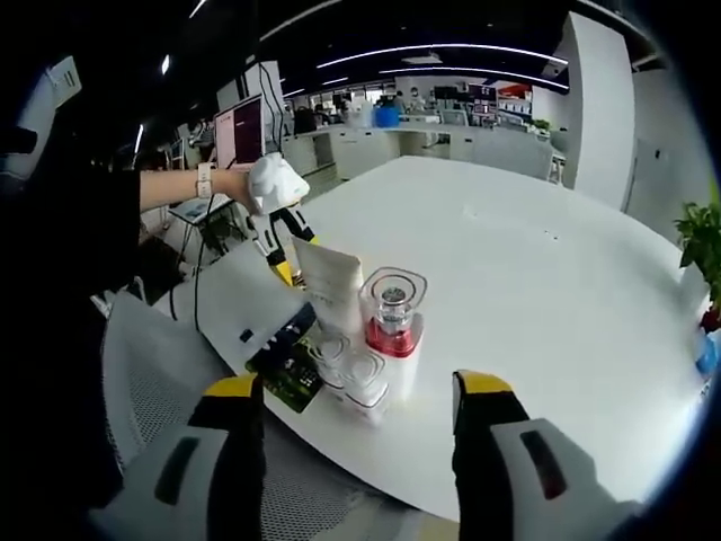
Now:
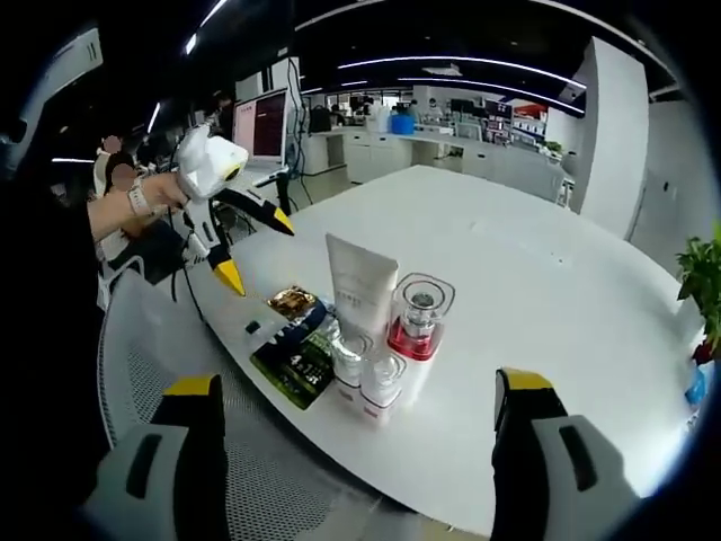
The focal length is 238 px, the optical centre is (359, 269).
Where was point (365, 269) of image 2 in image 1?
[330, 269]
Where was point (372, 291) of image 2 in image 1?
[340, 290]
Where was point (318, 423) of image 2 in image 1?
[313, 425]
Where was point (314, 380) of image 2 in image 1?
[308, 382]
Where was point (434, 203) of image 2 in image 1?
[421, 192]
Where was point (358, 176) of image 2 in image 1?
[347, 173]
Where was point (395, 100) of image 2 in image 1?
[379, 94]
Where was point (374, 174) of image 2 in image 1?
[362, 169]
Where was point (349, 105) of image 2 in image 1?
[333, 103]
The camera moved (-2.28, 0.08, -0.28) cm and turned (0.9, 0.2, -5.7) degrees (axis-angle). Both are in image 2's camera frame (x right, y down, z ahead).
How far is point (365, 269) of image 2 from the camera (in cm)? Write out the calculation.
Same point in image 1: (330, 269)
Lens distortion: small
Without the rotation = (330, 269) rotated by (-0.9, -0.2, 5.7) degrees = (329, 270)
Parallax in x = 329 - 365 = -36 px
Pixels from centre = 329 - 359 = -30 px
Depth = (focal length * move right - pixels from centre * move ahead) / parallax = (238 * (-2.28) - (-30) * (-0.28)) / (-36) = (-542.64 - 8.4) / (-36) = -551.04 / (-36) = 15.3 cm
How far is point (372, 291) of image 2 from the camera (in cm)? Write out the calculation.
Same point in image 1: (340, 290)
Lens distortion: small
Without the rotation = (340, 290) rotated by (-0.9, -0.2, 5.7) degrees = (337, 292)
Parallax in x = 337 - 372 = -35 px
Pixels from centre = 337 - 359 = -22 px
Depth = (focal length * move right - pixels from centre * move ahead) / parallax = (238 * (-2.28) - (-22) * (-0.28)) / (-35) = (-542.64 - 6.16) / (-35) = -548.8 / (-35) = 15.7 cm
